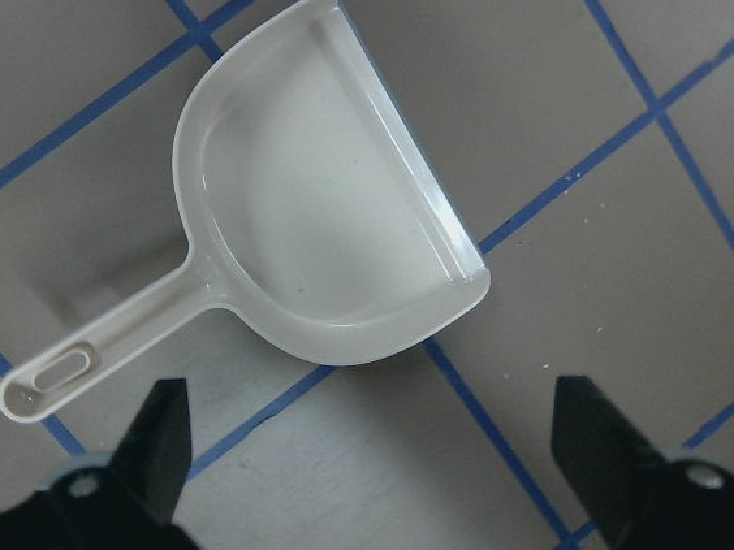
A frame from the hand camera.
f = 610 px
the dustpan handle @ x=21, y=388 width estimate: 0.030 m.
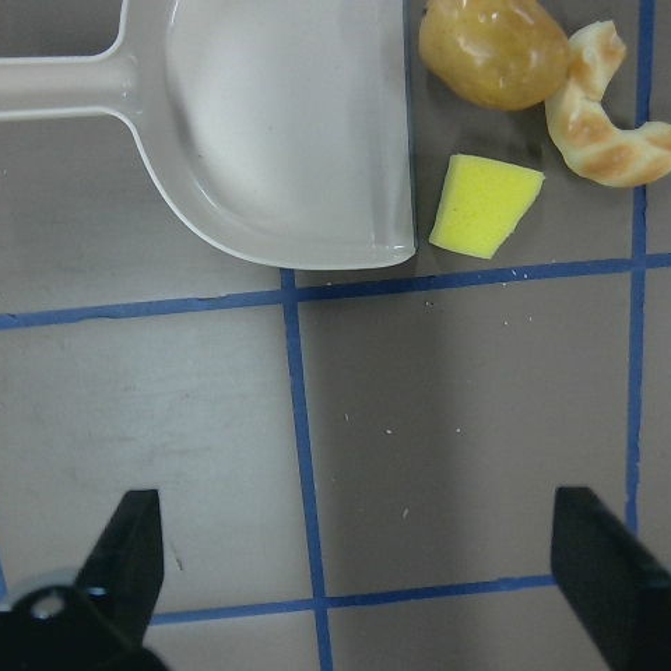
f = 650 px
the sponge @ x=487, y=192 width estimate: 0.051 m.
